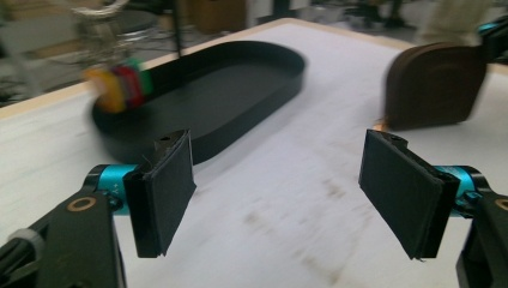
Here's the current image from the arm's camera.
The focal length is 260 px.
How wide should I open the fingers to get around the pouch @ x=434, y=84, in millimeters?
That'd be about 100 millimeters.

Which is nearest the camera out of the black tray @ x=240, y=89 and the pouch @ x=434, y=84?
The pouch is nearer the lens.

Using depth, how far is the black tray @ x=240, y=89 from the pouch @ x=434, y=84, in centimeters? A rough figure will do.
Best guess: 22 centimeters.

